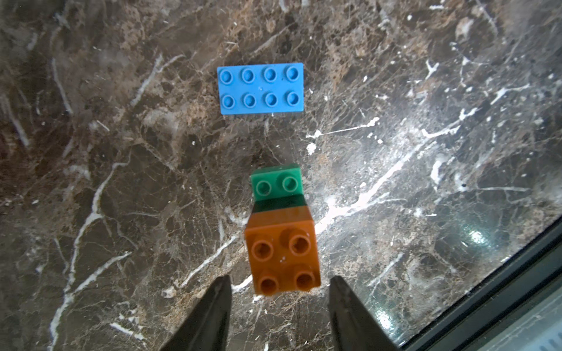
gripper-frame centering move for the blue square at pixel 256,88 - 1.6 cm to the left, 7.6 cm up
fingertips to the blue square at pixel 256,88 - 12.4 cm
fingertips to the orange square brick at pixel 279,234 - 2.8 cm
